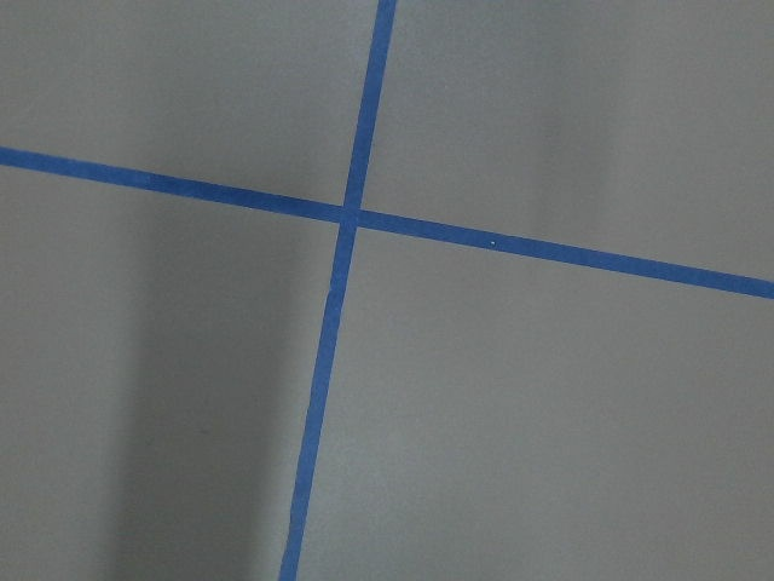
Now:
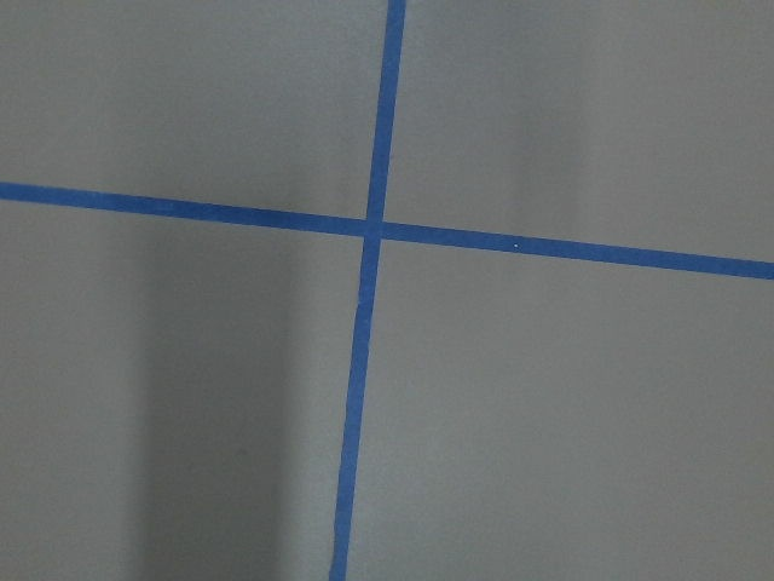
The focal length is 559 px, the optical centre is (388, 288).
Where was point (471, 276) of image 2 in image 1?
[445, 271]
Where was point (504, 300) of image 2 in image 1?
[477, 298]
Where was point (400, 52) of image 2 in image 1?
[389, 39]
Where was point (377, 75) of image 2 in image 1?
[364, 61]
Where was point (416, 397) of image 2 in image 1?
[381, 389]
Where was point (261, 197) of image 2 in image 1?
[239, 176]
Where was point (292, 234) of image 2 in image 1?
[267, 215]
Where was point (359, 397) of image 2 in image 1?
[324, 385]
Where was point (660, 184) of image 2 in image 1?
[644, 191]
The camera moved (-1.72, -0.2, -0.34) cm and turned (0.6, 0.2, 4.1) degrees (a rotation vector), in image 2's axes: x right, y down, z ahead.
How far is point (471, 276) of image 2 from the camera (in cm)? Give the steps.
Match in image 1: (445, 271)
Lens distortion: small
Corrected for the turn = (445, 271) rotated by (-0.6, -0.2, -4.1) degrees = (442, 273)
Parallax in x = 442 - 471 = -29 px
Pixels from centre = 442 - 388 = 54 px
Depth = (focal length · move right - pixels from centre · move ahead) / parallax = (559 · (-1.72) - 54 · (-0.34)) / (-29) = (-961.48 - (-18.36)) / (-29) = -943.12 / (-29) = 32.5 cm
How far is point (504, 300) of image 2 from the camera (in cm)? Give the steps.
Match in image 1: (477, 298)
Lens distortion: small
Corrected for the turn = (477, 298) rotated by (-0.6, -0.2, -4.1) degrees = (476, 298)
Parallax in x = 476 - 504 = -28 px
Pixels from centre = 476 - 388 = 88 px
Depth = (focal length · move right - pixels from centre · move ahead) / parallax = (559 · (-1.72) - 88 · (-0.34)) / (-28) = (-961.48 - (-29.92)) / (-28) = -931.56 / (-28) = 33.3 cm
